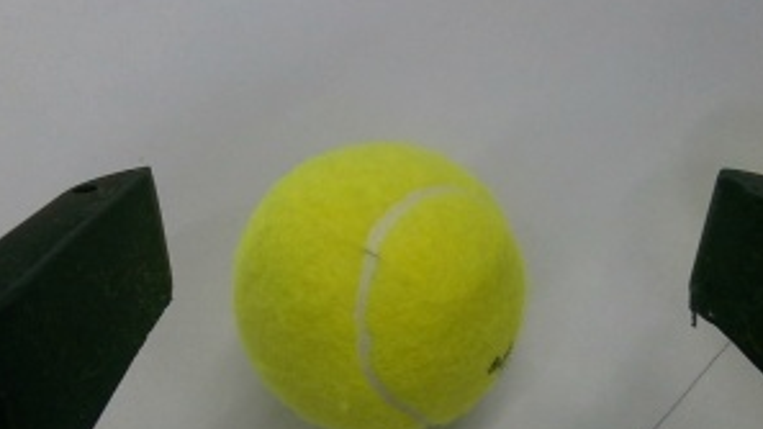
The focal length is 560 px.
Any idea how wide the tennis ball at (378, 276) is, in inches?
=> approx. 2.4 inches
If I'm looking through this camera, how far away is the tennis ball at (378, 276), in inches?
=> approx. 3.9 inches
